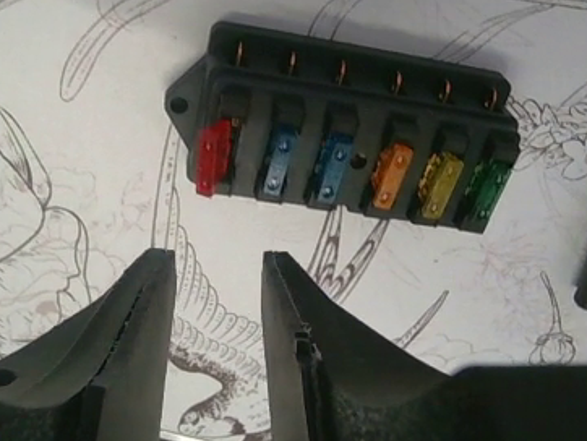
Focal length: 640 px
point <522, 201> depth value = 23.6 centimeters.
point <328, 172> distance to camera = 17.9 centimeters.
camera depth of point <130, 193> = 21.5 centimeters.
point <516, 64> z distance from camera = 20.6 centimeters.
